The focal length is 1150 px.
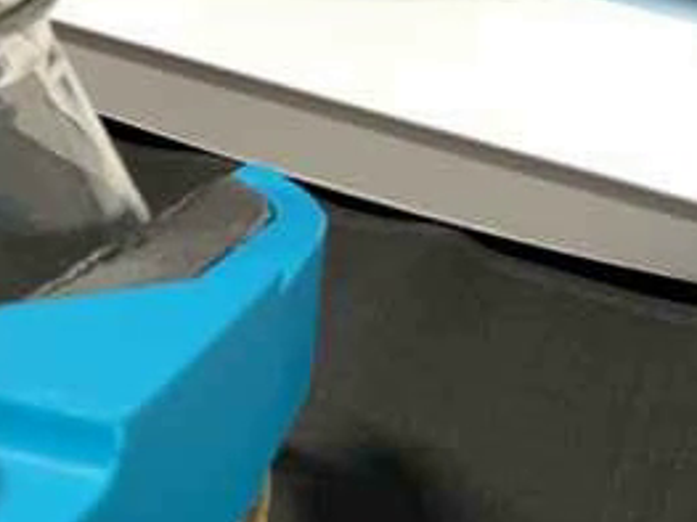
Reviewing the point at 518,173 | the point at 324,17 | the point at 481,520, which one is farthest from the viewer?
the point at 324,17

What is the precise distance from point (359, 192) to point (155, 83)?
5.9 centimetres

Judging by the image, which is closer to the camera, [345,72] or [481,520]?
[481,520]

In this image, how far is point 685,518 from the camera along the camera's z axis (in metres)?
0.214

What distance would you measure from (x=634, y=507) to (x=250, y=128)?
0.140 meters

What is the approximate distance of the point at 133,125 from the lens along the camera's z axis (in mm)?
321

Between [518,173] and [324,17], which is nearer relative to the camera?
[518,173]

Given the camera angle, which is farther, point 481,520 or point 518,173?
point 518,173

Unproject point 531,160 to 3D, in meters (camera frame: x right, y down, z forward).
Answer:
(0.043, -0.024, 0.269)

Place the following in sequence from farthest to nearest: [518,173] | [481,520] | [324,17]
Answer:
[324,17] > [518,173] > [481,520]

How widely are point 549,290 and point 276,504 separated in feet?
0.294

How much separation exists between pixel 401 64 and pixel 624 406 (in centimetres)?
11.0

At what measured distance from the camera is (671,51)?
0.308m

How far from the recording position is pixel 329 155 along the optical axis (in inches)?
11.52

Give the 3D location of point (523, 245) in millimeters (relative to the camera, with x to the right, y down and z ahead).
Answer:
(43, -4, 284)

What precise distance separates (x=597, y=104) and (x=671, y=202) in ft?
0.130

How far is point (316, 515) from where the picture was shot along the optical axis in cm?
21.6

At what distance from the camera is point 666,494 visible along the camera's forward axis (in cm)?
21.9

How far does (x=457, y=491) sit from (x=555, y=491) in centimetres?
1.9

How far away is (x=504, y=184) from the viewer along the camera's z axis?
0.901ft

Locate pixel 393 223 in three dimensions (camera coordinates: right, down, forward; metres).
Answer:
(0.011, -0.009, 0.290)

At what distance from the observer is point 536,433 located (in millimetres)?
233

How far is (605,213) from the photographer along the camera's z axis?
267 mm
